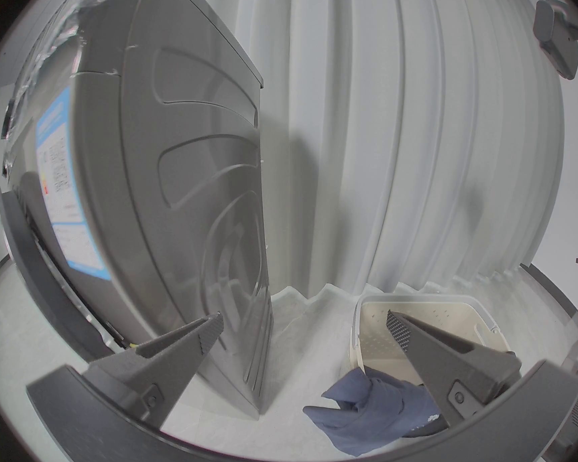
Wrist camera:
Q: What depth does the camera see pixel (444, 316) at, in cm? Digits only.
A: 35.9
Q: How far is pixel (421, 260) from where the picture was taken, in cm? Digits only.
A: 71.5
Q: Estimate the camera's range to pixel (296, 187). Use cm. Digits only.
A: 60.7
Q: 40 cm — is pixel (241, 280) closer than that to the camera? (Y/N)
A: Y
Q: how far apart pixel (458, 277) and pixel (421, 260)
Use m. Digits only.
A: 0.465
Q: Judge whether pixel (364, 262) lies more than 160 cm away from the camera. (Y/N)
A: N
